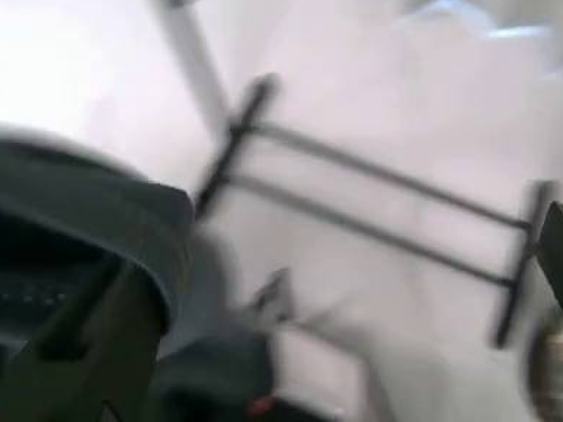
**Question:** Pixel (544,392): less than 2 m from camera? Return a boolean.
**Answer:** True

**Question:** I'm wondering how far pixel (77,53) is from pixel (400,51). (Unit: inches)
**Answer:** 32.2 in.

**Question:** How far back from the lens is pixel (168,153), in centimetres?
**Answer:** 114.8 cm.

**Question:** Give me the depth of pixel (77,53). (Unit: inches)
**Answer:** 49.5 in.

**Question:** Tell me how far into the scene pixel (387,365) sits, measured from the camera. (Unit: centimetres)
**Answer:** 94.6 cm.

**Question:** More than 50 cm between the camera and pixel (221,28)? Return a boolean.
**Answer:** True

